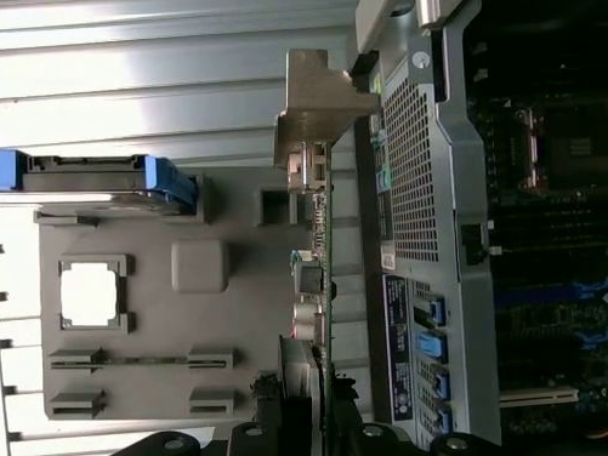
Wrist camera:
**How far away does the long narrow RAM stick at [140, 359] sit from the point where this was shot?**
Close to 14.7 inches.

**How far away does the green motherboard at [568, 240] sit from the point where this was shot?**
Close to 15.5 inches.

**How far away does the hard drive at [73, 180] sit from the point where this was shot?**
Close to 9.3 inches.

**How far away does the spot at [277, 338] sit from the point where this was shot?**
Close to 15.4 inches.

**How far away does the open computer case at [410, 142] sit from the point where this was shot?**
Close to 11.8 inches.

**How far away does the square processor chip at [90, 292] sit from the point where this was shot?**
Close to 14.3 inches.

